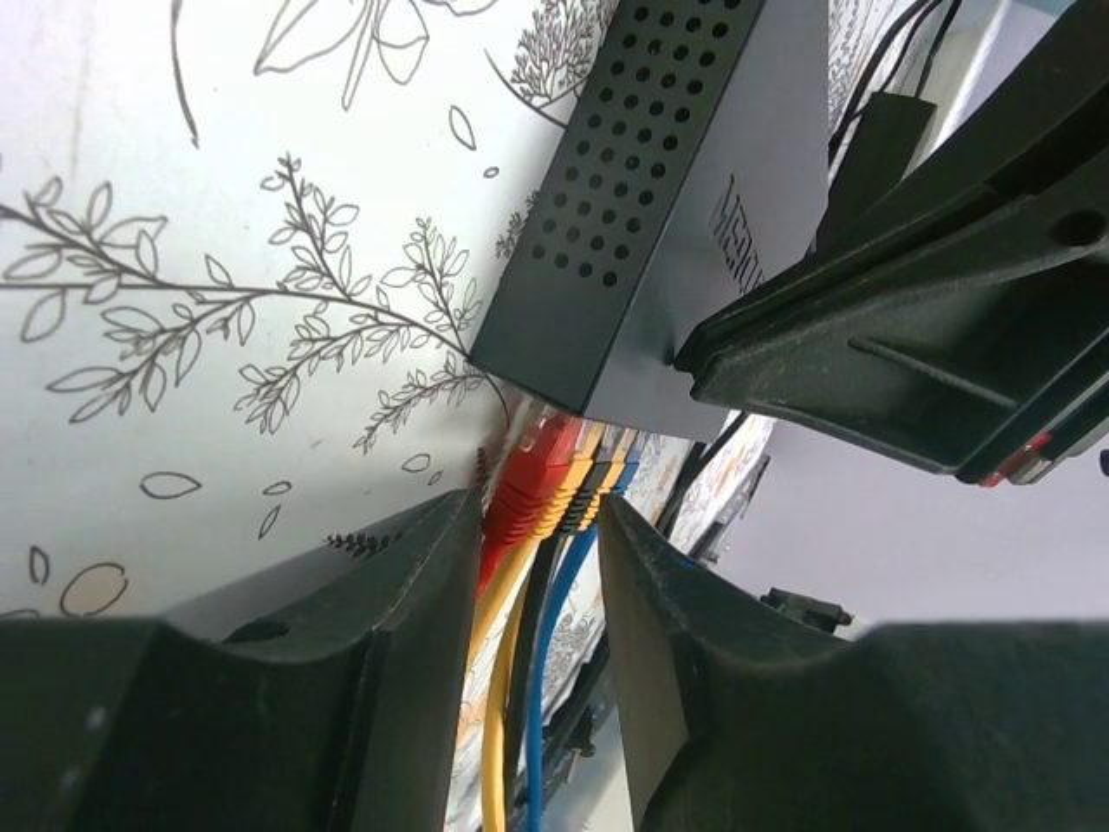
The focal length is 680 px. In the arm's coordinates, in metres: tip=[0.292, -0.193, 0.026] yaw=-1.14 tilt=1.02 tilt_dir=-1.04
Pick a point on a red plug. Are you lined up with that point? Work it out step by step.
Red plug: pixel (538, 467)
Going straight down, the gripper lands at: (508, 491)
Error right in the image ~ 0.008 m
Error up in the image ~ 0.003 m
Image right, in the arm's axes = (cos(yaw), sin(yaw)) = (cos(-1.14), sin(-1.14)) = (0.418, -0.909)
Image up, in the arm's axes = (-sin(yaw), cos(yaw)) = (0.909, 0.418)
Move = error right * image right + error up * image up = 0.008 * (0.418, -0.909) + 0.003 * (0.909, 0.418) = (0.006, -0.006) m
Goal = tip + move = (0.292, -0.193) + (0.006, -0.006) = (0.298, -0.199) m
Length of the move = sqrt(0.006**2 + (-0.006)**2) = 0.008 m
Lined up (within 0.02 m)? 0.008 < 0.02, so yes
